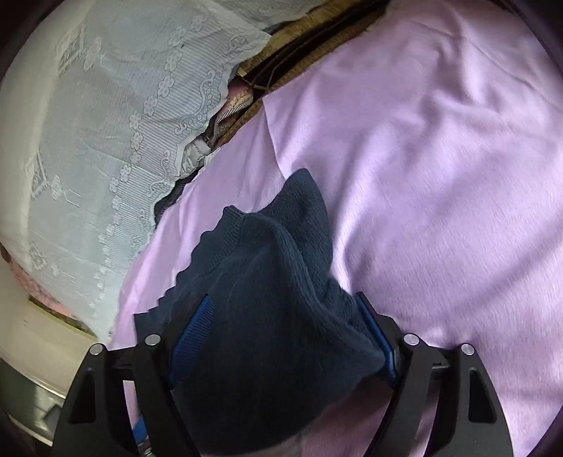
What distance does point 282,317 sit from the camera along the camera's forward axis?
0.111 metres

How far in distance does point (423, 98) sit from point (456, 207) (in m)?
0.102

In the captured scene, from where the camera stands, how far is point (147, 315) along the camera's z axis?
264 millimetres

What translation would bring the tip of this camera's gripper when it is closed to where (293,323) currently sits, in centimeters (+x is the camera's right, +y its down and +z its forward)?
(0.4, 0.7, -2.5)

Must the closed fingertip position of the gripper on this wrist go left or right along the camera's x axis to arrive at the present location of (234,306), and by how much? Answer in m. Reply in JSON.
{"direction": "left", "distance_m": 0.034}

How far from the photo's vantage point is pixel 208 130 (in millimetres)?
452

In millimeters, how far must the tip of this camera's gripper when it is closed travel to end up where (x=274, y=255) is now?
28

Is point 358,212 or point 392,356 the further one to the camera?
point 358,212

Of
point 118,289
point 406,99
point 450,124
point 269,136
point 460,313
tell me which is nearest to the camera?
point 460,313

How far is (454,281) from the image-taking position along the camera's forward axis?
0.068m

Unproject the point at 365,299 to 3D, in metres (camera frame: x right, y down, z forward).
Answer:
(0.038, 0.028, 0.092)

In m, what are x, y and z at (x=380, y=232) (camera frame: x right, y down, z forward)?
(0.052, -0.003, 0.107)

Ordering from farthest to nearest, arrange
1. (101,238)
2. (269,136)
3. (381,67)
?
(101,238)
(269,136)
(381,67)

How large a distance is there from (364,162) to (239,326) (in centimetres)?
13.7

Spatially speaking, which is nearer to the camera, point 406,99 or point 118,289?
point 406,99

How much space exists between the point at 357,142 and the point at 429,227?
91 millimetres

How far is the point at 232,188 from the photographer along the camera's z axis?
26.8 cm

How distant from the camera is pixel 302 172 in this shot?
16.4cm

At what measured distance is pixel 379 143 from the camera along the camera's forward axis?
0.430ft

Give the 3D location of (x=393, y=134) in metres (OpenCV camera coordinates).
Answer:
(0.077, -0.073, 0.125)

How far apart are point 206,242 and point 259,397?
0.558ft

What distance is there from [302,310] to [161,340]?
66 millimetres

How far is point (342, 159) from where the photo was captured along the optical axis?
150 mm

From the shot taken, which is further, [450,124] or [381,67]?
[381,67]

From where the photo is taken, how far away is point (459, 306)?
6.2cm

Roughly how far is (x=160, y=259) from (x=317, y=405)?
42.8 centimetres

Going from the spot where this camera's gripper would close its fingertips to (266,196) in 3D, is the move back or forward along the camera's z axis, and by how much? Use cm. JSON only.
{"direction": "forward", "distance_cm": 7.7}
